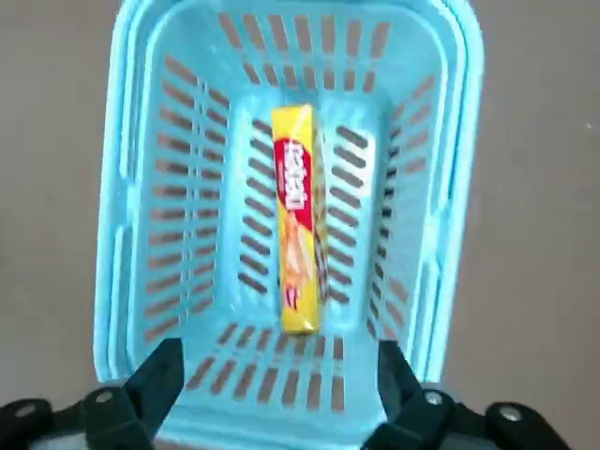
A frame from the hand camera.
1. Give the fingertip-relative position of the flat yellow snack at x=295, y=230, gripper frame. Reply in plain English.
The hand-frame displacement from the fingertips to the flat yellow snack at x=295, y=230 is 0.0 centimeters right, 3.0 centimeters up and 16.2 centimeters forward.
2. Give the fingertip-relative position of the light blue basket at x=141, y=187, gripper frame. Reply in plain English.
The hand-frame displacement from the fingertips to the light blue basket at x=141, y=187 is 10.7 centimeters left, 6.7 centimeters up and 10.8 centimeters forward.
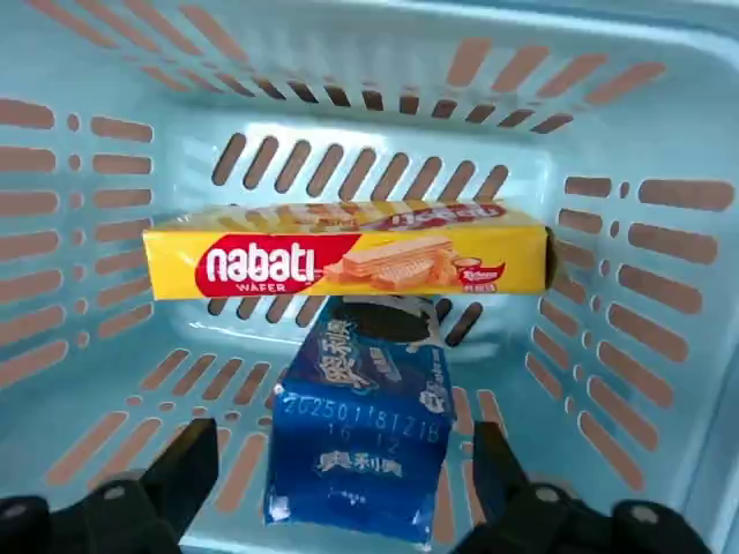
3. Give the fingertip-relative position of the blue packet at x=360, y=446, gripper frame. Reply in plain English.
The hand-frame displacement from the fingertips to the blue packet at x=360, y=446 is 0.5 centimeters right, 0.2 centimeters down and 0.8 centimeters back.
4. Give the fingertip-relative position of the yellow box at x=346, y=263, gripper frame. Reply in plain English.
The hand-frame displacement from the fingertips to the yellow box at x=346, y=263 is 0.4 centimeters left, 5.2 centimeters up and 6.4 centimeters forward.
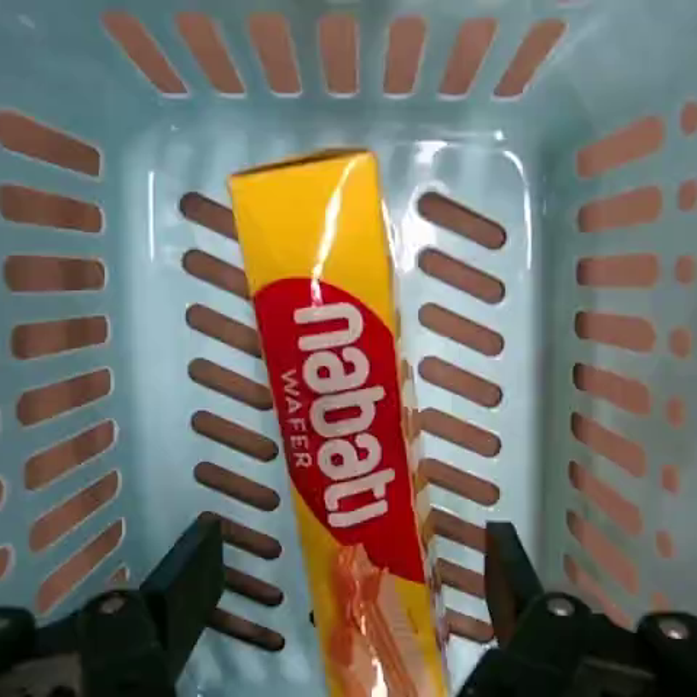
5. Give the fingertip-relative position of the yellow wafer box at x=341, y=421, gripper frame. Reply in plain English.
The hand-frame displacement from the fingertips to the yellow wafer box at x=341, y=421 is 0.2 centimeters left, 3.8 centimeters up and 1.7 centimeters back.
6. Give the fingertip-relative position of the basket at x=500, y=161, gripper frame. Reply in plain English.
The hand-frame displacement from the fingertips to the basket at x=500, y=161 is 5.2 centimeters right, 11.8 centimeters up and 8.3 centimeters forward.
